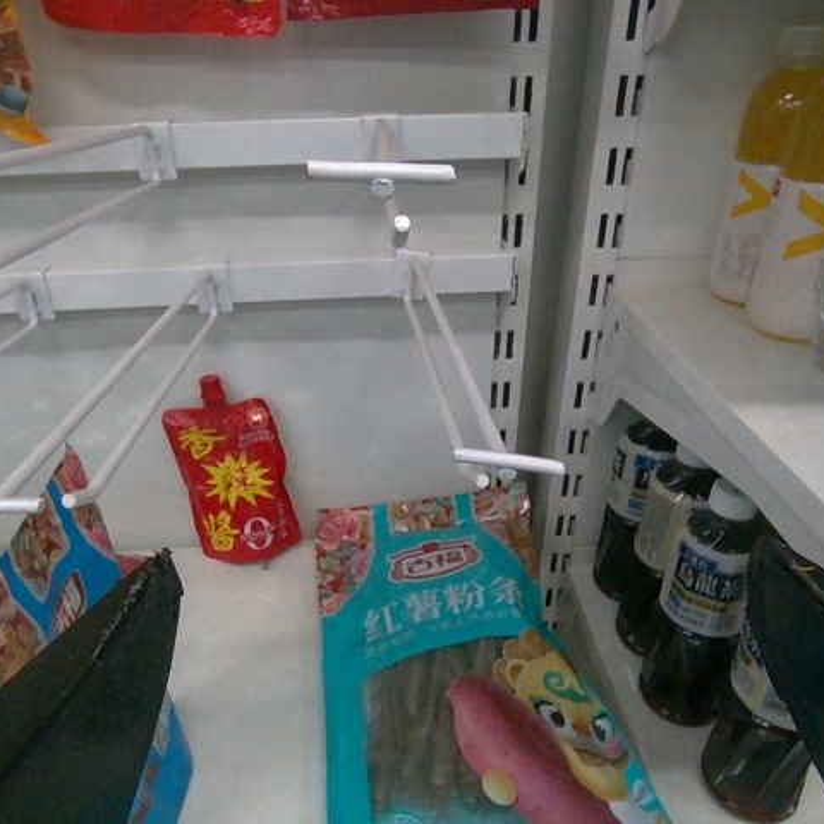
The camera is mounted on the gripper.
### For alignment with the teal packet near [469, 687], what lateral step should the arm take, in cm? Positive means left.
-4.0

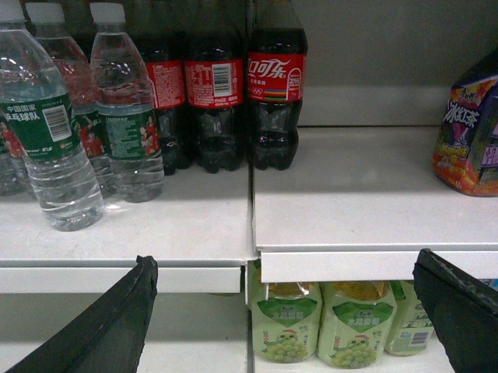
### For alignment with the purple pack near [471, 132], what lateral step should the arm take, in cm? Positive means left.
-24.5

